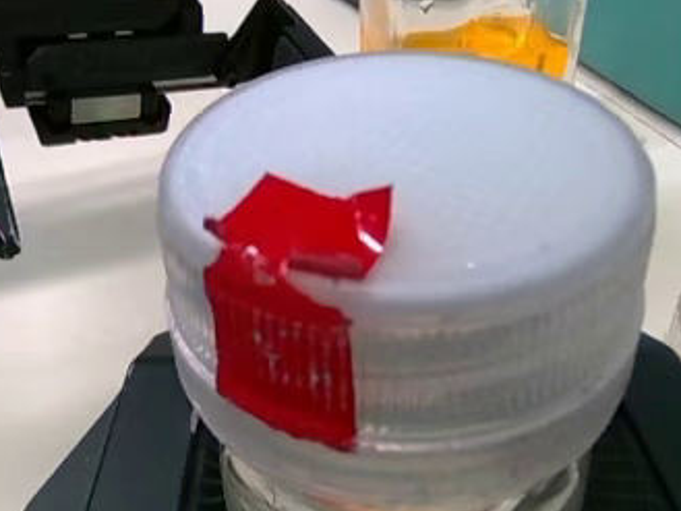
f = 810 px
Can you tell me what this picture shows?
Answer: A close-up of a clear container with a whitish ribbed lid and a piece of red tape stuck on it, with black equipment and a clear container of something orange behind it on a pale surface.
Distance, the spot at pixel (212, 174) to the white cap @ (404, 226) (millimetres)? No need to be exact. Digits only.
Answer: 15
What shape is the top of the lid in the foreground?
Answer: It's round and flat.
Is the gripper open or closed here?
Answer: I can't tell for sure, because the big lid hides most of the black parts at the bottom edge.
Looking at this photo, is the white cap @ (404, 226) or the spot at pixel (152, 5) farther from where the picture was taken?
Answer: spot at pixel (152, 5)
